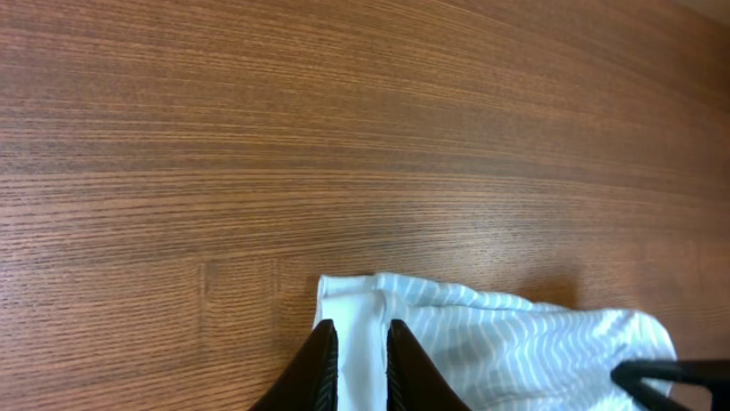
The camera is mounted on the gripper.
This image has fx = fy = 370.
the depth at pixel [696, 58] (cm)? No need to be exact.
Pixel [696, 58] sits about 45 cm away.

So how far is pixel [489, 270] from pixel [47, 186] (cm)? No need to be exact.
About 26 cm.

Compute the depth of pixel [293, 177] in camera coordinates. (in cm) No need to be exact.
I'd say 21 cm.

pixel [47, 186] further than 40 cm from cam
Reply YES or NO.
NO

